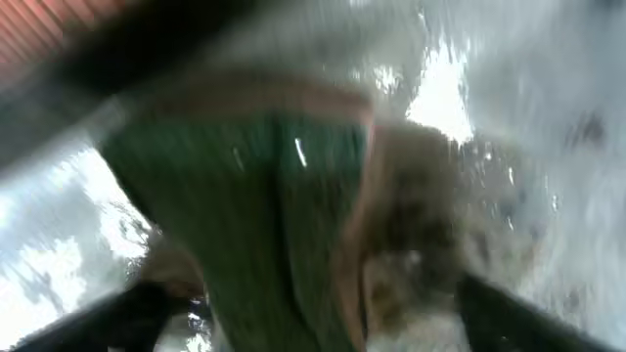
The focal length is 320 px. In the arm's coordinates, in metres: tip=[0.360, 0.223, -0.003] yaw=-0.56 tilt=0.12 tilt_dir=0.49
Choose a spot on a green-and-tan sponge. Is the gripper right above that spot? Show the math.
Green-and-tan sponge: pixel (274, 215)
Spot straight below the gripper: (310, 289)
Offset right in the image ≈ -0.010 m
Offset up in the image ≈ 0.027 m
Image right, in the arm's axes = (cos(yaw), sin(yaw)) = (cos(-0.56), sin(-0.56)) = (0.847, -0.531)
Image up, in the arm's axes = (-sin(yaw), cos(yaw)) = (0.531, 0.847)
Move = offset right × image right + offset up × image up = -0.010 × (0.847, -0.531) + 0.027 × (0.531, 0.847) = (0.006, 0.028) m
Target = tip + move = (0.360, 0.223) + (0.006, 0.028) = (0.366, 0.251) m
Length of the move = √(0.006² + 0.028²) = 0.029 m
Lined up (within 0.02 m)? 0.029 ≥ 0.02, so no
